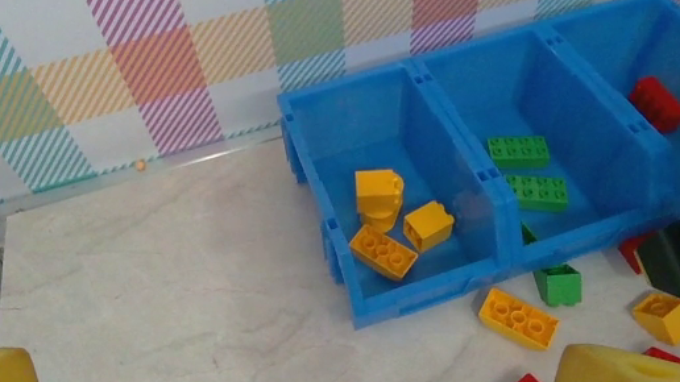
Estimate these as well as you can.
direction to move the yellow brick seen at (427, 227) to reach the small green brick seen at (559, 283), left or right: right
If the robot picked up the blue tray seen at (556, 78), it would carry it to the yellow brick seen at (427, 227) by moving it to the left in the frame.
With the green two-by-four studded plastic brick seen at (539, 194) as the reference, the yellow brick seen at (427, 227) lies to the left in the picture.
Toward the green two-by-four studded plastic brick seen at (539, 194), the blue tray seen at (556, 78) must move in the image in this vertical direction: down.
